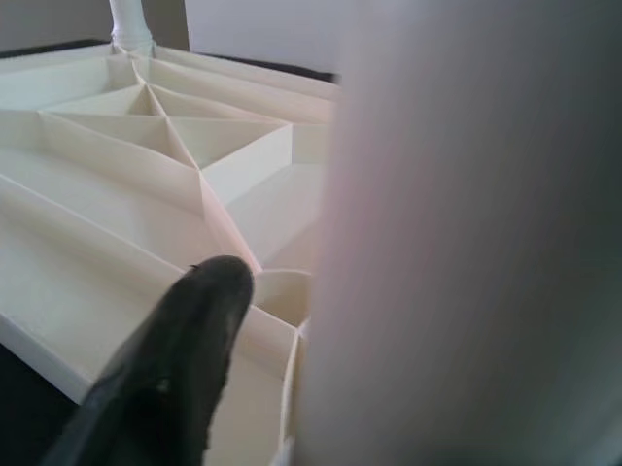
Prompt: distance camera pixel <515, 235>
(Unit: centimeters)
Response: 6.7 centimeters

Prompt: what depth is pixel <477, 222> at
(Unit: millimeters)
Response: 70 millimeters

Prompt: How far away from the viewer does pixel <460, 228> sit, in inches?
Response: 2.8 inches

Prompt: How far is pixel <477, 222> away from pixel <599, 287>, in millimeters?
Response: 22 millimeters

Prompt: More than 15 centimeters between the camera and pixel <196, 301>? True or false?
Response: false

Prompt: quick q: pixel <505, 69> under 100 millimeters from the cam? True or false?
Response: true

